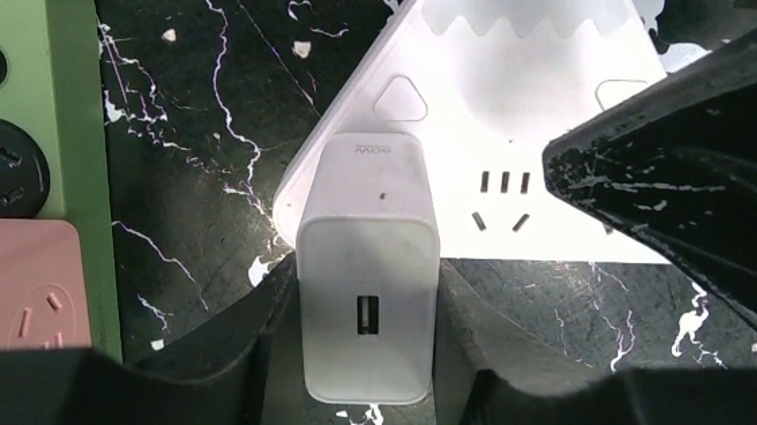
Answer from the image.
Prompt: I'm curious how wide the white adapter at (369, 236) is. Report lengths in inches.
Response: Probably around 1.2 in.

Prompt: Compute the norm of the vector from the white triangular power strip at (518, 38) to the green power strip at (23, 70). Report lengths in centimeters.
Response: ~15.5 cm

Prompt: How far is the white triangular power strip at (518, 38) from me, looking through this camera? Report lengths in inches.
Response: Maybe 5.8 in.

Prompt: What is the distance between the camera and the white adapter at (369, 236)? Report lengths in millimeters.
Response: Somewhere near 113 mm.

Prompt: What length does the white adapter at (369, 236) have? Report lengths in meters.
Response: It's about 0.073 m long.

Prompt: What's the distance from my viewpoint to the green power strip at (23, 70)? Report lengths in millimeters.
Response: Close to 167 mm.

